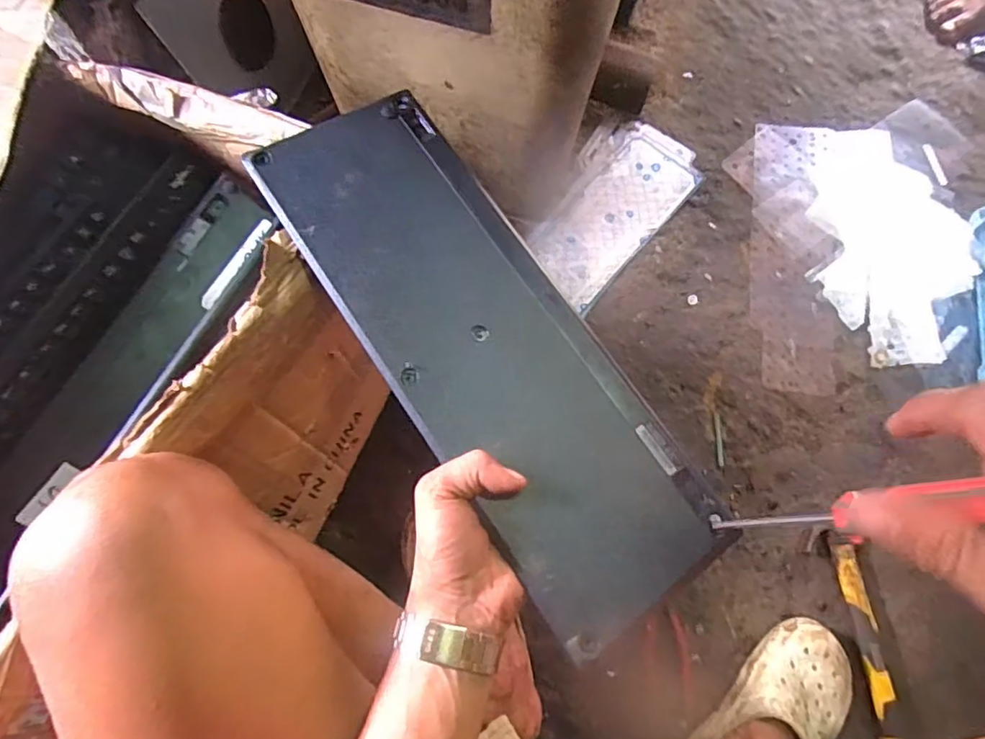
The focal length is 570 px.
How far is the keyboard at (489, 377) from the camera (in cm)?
39.2
